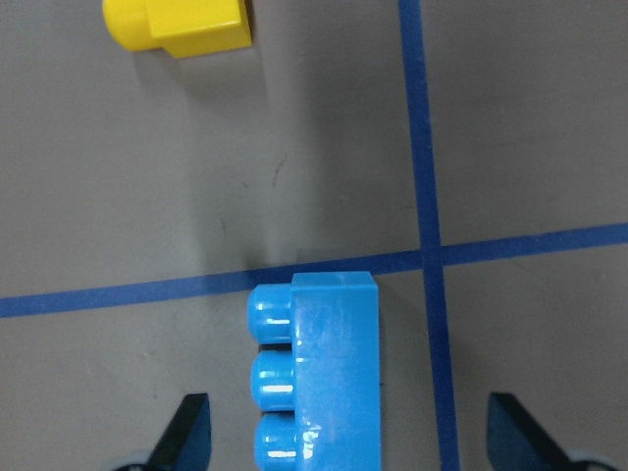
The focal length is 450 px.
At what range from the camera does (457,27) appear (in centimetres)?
21.1

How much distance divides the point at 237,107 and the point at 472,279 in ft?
0.462

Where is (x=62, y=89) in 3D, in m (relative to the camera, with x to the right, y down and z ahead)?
(-0.120, -0.070, 0.214)

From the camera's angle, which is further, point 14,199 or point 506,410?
point 14,199

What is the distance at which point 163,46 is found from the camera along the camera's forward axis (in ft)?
0.634

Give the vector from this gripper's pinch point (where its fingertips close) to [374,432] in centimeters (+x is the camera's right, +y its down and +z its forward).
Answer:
(1.3, 2.8, 4.0)

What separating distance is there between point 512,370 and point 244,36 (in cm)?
20.5

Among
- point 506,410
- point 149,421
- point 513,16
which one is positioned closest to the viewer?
point 506,410

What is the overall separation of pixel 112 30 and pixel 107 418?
0.609 feet

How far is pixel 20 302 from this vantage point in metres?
0.225

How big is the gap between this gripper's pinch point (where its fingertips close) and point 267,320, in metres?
0.057

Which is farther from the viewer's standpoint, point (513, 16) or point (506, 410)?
point (513, 16)

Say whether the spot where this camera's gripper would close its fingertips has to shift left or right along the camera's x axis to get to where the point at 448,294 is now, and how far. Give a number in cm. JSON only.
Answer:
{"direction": "right", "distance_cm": 5.3}

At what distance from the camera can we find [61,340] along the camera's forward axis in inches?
8.96

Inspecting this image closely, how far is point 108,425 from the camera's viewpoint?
0.766 feet

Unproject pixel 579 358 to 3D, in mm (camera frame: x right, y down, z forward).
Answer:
(133, 62, 231)

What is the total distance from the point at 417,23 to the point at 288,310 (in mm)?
145

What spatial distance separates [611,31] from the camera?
21.2 centimetres

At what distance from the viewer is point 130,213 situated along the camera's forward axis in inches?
8.69

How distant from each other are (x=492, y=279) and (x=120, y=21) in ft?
0.668

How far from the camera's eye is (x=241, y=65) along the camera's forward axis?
0.699 feet

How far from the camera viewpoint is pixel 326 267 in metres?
0.224

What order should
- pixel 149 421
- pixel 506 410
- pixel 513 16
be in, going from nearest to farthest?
pixel 506 410
pixel 513 16
pixel 149 421

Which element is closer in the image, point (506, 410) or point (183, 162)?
point (506, 410)

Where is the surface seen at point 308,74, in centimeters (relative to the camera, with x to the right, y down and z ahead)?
(-0.4, -7.7, 21.3)

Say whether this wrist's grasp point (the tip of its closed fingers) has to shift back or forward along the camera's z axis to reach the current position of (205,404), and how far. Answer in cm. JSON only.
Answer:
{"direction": "back", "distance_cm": 2.1}

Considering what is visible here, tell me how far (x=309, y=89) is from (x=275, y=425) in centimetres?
15.8
